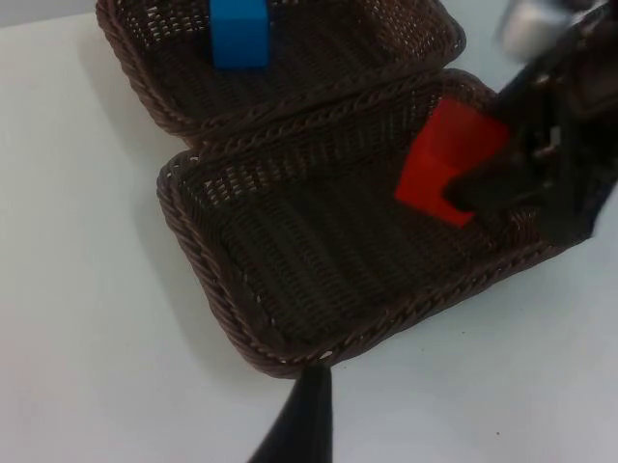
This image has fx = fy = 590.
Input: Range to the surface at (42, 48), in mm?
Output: around 573 mm
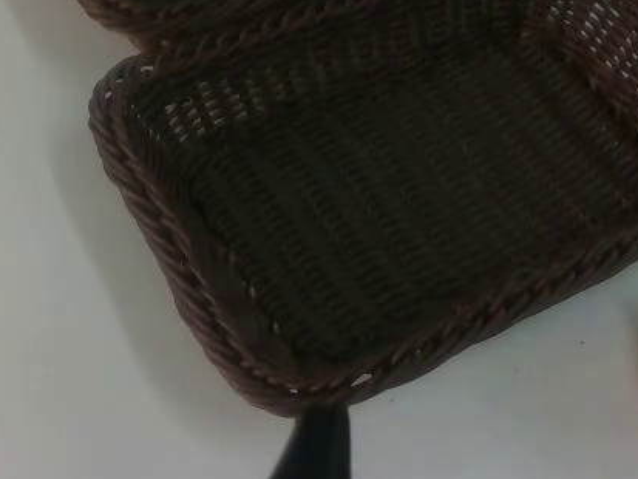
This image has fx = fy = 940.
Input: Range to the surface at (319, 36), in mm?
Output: around 473 mm
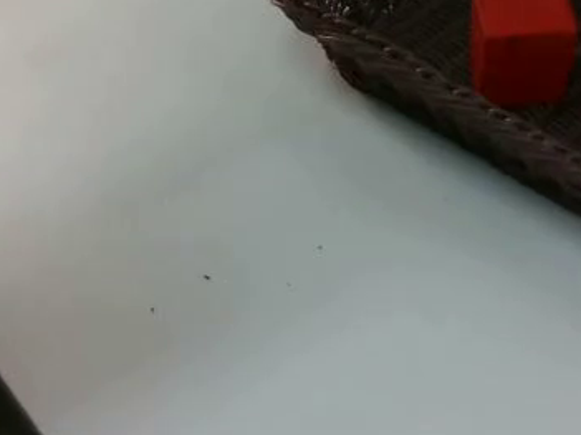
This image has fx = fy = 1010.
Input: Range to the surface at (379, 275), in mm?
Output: around 523 mm
